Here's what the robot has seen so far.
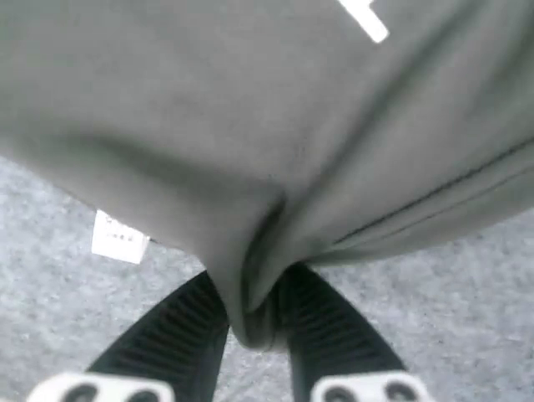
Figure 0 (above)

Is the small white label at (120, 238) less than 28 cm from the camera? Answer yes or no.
Yes.
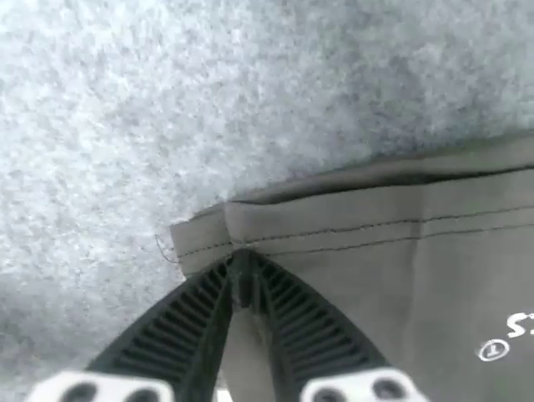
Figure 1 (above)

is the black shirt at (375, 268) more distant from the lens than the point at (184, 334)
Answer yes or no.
Yes.
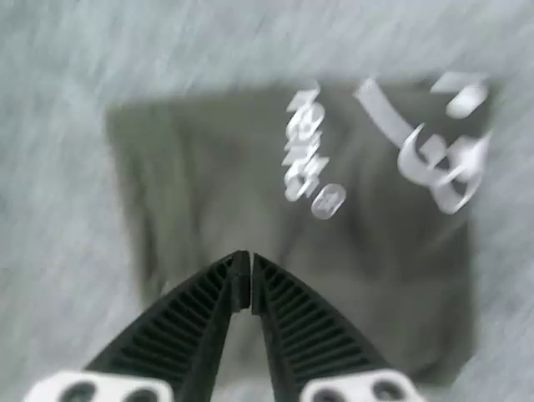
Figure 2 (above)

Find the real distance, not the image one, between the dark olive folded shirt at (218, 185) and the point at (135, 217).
4.4 cm.
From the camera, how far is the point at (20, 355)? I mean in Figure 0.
15.2 cm.
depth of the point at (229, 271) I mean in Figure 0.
11.4 cm.
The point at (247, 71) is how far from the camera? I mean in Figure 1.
12.0 cm.
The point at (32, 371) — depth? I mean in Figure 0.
15.5 cm.
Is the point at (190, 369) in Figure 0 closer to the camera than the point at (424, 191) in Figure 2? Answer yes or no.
Yes.
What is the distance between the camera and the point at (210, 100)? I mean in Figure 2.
17.2 cm.
